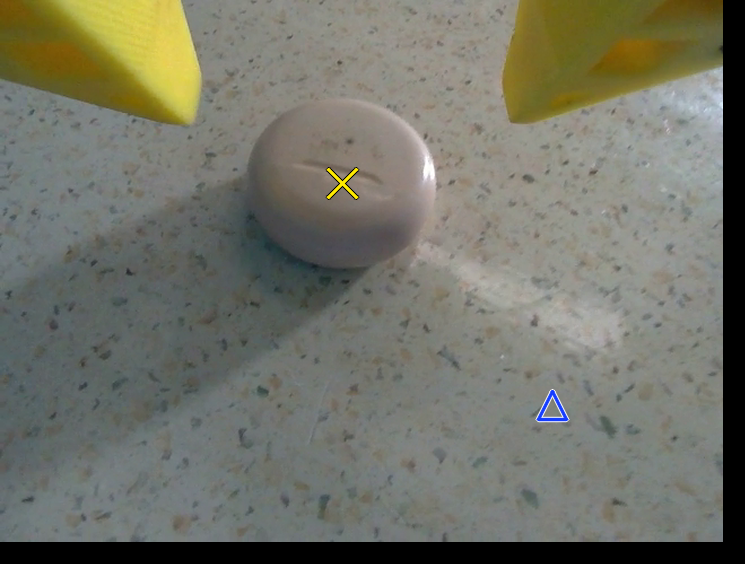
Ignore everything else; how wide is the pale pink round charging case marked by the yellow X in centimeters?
approx. 4.7cm

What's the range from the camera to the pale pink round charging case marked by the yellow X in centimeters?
approx. 10.5cm

